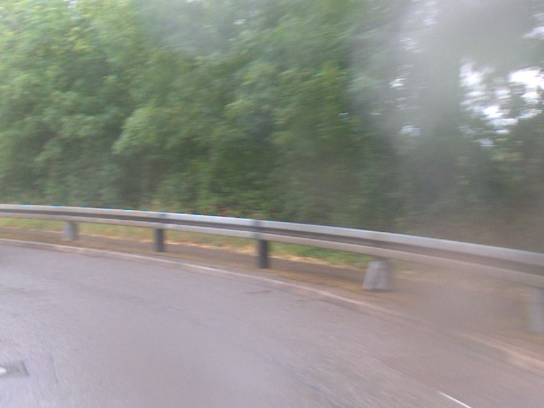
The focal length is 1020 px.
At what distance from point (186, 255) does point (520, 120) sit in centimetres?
661

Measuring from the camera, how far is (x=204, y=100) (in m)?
23.3

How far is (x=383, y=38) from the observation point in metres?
15.0

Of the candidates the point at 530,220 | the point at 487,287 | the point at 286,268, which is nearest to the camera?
the point at 487,287

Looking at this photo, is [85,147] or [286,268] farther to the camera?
[85,147]

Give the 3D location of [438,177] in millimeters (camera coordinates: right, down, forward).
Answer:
(2870, -433, 17411)

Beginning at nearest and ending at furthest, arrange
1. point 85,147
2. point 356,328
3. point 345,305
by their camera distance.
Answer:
1. point 356,328
2. point 345,305
3. point 85,147

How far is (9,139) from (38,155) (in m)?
3.34

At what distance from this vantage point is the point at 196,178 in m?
24.0

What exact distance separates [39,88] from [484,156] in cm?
1402

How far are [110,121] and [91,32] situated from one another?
2.98 meters

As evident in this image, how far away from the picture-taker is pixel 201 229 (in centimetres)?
1860

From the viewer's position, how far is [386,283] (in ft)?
42.7

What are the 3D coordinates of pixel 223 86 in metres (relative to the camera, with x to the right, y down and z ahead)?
(-0.99, -2.36, 21.59)

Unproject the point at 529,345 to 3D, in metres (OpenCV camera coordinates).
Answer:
(2.22, 1.17, 8.64)

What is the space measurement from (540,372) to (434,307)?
320 centimetres

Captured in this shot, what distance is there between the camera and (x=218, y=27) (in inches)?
912

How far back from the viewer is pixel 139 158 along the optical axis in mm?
28774

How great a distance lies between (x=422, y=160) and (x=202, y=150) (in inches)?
370

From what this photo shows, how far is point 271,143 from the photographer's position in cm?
2234

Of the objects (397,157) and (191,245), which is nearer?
(397,157)

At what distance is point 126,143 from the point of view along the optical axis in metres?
25.0

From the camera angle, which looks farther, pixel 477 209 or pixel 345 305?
pixel 477 209
